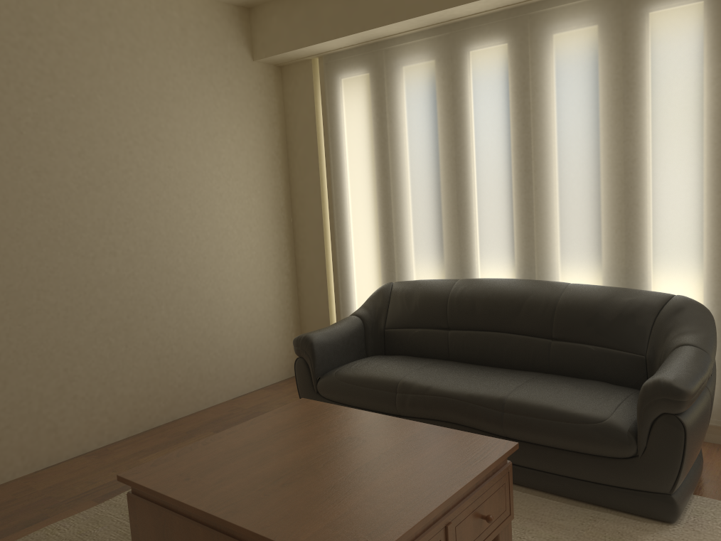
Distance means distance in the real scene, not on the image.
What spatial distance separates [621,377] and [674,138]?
1.33 metres

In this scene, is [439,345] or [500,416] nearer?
[500,416]

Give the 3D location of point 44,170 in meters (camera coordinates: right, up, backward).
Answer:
(-1.87, 0.59, -3.73)

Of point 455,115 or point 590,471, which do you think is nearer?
point 590,471

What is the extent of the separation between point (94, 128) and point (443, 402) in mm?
2716

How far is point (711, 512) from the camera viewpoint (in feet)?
9.19

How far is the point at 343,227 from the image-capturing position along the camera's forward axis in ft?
16.4

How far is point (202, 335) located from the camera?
4652mm

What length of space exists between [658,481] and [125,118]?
12.1 ft

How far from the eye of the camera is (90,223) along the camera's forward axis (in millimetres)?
3959

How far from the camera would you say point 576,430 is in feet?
9.52

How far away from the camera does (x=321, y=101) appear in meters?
5.08

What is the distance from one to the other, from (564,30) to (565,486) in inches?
101

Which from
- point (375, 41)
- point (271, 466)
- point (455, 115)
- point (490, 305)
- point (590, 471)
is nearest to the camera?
point (271, 466)

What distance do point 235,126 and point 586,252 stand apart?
2737 mm

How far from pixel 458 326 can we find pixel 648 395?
141 centimetres

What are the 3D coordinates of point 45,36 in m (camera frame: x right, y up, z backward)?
(-1.86, 1.38, -3.71)

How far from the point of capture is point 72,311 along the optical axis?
3.89 m

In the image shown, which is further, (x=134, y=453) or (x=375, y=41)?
(x=375, y=41)

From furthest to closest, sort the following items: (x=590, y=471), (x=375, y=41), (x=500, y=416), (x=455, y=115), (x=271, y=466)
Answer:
(x=375, y=41) → (x=455, y=115) → (x=500, y=416) → (x=590, y=471) → (x=271, y=466)

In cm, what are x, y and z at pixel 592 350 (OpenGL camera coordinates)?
(126, -44, -342)

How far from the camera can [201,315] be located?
464 centimetres

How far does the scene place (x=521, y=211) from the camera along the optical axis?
4.04 meters
